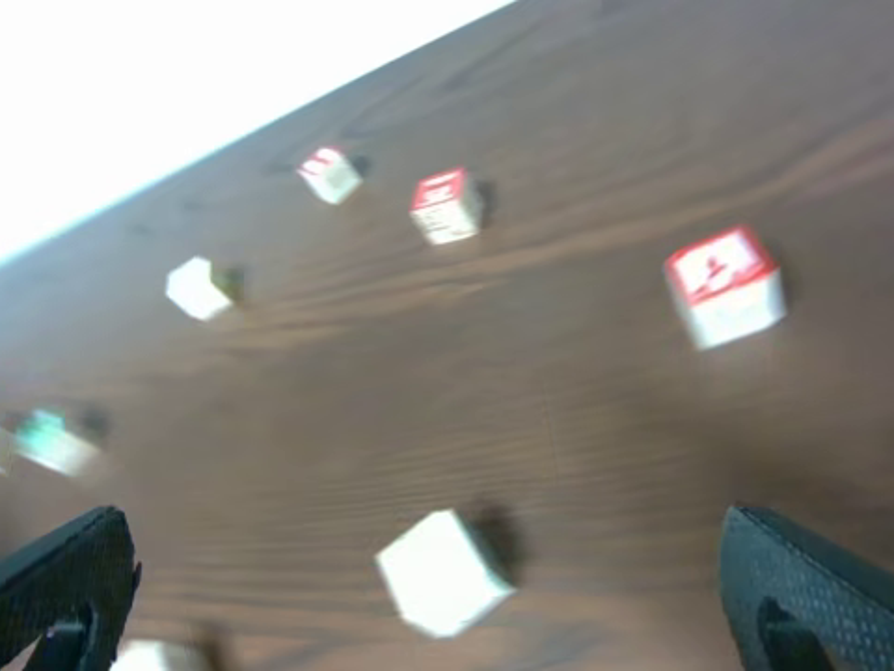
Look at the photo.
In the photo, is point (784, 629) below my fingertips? yes
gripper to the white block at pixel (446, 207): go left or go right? right
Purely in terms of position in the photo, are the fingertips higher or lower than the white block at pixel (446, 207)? lower
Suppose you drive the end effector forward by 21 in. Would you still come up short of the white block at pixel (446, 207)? no
